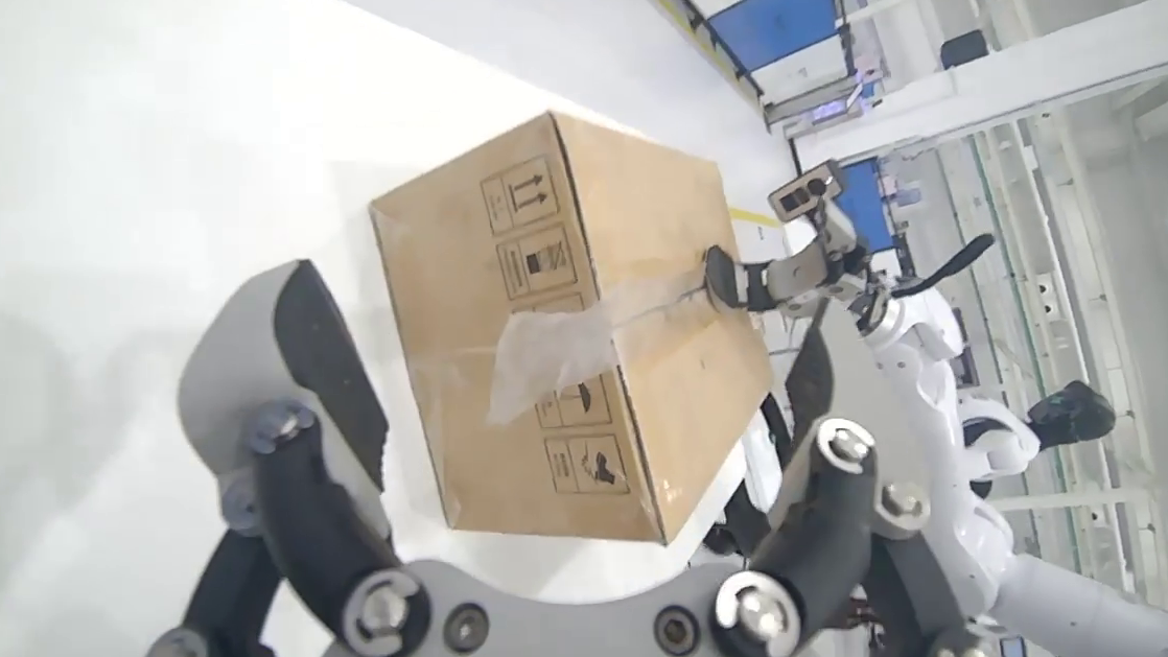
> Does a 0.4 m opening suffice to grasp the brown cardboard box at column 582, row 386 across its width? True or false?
true
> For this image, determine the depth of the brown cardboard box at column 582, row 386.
10.4 in from the camera.
